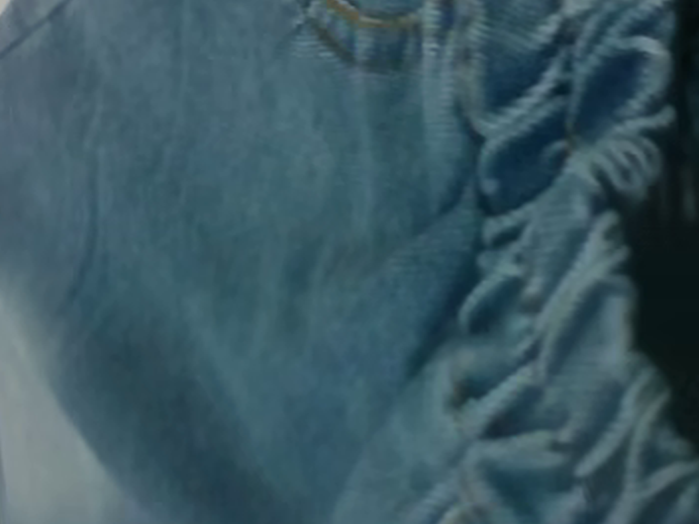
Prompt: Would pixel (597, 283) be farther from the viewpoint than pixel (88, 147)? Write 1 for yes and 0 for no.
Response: 0

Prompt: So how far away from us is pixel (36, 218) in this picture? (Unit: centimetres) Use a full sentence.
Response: The camera sees pixel (36, 218) at a depth of 38.9 centimetres.

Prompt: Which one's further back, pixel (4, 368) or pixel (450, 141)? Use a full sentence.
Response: Comparing pixel (450, 141) and pixel (4, 368), the more distant object is pixel (4, 368).

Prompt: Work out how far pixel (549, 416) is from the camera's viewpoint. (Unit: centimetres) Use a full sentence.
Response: The range from the camera to pixel (549, 416) is 14.6 centimetres.

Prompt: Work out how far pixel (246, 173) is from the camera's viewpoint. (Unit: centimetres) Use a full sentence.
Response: Relative to the camera, pixel (246, 173) sits at a depth of 28.5 centimetres.

